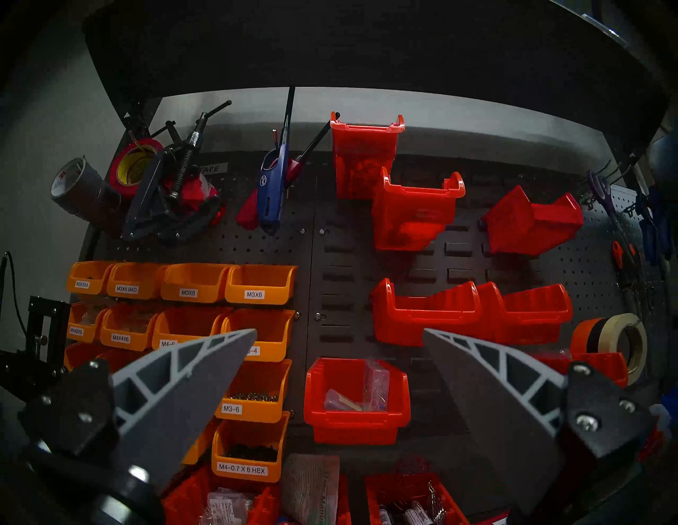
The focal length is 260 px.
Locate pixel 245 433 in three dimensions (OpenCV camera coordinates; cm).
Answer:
(-13.3, 24.5, 34.3)

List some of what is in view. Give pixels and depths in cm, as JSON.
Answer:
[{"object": "pegboard", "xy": [348, 257], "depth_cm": 45.4}]

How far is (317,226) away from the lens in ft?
1.547

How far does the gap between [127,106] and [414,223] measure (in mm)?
738

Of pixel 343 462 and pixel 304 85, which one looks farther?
pixel 304 85

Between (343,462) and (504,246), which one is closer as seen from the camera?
(343,462)

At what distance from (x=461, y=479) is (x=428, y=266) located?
0.342m

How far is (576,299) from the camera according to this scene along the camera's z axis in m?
0.435

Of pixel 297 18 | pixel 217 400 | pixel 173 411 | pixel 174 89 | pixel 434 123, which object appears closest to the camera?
pixel 173 411

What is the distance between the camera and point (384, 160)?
1.192ft

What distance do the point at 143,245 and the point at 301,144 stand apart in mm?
446

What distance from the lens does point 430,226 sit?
34.0 cm

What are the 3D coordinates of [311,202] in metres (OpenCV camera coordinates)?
(-0.050, -0.116, 0.488)

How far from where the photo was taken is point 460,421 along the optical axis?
14.73 inches

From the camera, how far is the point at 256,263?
0.448 metres

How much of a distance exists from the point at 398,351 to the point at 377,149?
0.309m

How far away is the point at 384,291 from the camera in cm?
29.5

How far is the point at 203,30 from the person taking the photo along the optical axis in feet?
1.324
